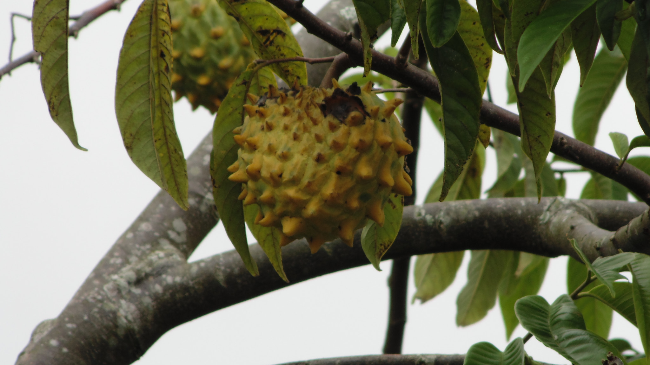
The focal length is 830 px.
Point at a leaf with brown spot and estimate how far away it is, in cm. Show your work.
Pixel: (383, 233)
Edges: (368, 259), (400, 195)
Size in the image = √((400 − 368)² + (259 − 195)²) = 72 px
Actual size ≈ 4.2 cm
Distance = focal length × actual size ÷ size in the image = 830 × 4.2 ÷ 72 = 48.4 cm
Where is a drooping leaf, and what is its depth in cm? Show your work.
Pixel: (230, 157)
Edges: (251, 63), (251, 274)
Size in the image = 274 − 63 = 211 px
Actual size ≈ 12.0 cm
Distance = focal length × actual size ÷ size in the image = 830 × 12.0 ÷ 211 = 47.2 cm
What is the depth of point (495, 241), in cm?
57.2
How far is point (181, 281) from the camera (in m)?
0.584
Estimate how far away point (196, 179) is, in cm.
69.3
